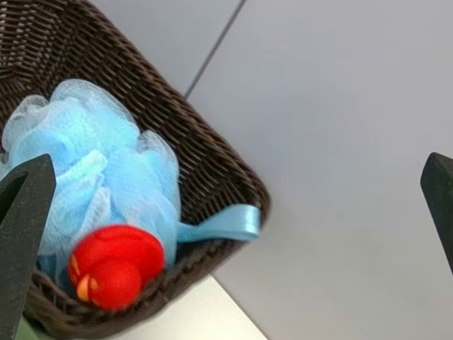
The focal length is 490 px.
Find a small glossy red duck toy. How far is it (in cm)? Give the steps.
Location: (110, 268)
Endpoints: (79, 299), (145, 232)
Span in pixels = √((145 - 79)² + (299 - 232)²) = 94 px
Physical span ≈ 4.9 cm
Distance from the camera = focal length · physical span / span in pixels = 490 · 4.9 / 94 = 25.5 cm
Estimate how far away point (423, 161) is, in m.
0.294
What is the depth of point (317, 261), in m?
0.366
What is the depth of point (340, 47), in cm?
30.3
